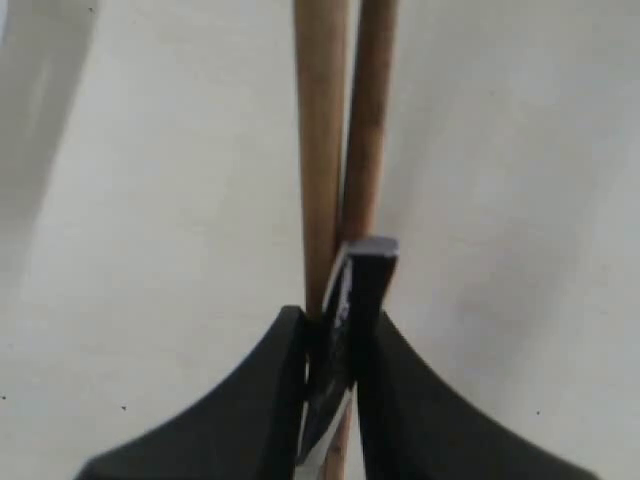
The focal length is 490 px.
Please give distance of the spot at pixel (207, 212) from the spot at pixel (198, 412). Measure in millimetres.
Around 167 millimeters.
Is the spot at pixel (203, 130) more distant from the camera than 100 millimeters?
Yes.
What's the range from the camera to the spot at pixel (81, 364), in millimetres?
Around 237 millimeters.
